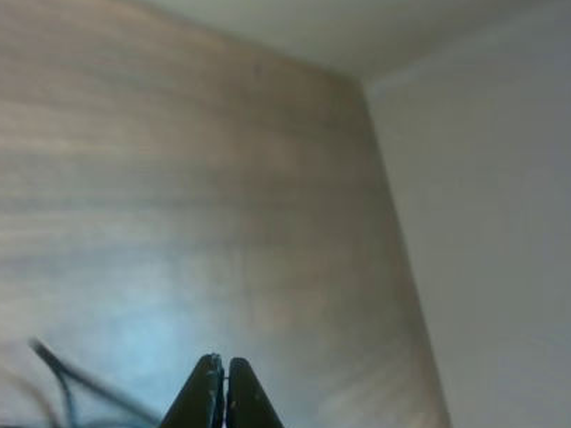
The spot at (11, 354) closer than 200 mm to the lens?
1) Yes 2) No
2) No
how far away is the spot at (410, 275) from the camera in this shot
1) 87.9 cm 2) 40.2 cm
1) 87.9 cm
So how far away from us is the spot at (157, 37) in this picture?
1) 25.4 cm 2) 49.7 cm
2) 49.7 cm
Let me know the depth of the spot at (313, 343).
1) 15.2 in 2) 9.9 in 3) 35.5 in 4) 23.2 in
4) 23.2 in
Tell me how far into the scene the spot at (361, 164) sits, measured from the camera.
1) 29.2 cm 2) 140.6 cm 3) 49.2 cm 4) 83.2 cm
4) 83.2 cm
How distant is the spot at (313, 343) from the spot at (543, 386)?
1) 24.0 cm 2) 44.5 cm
2) 44.5 cm
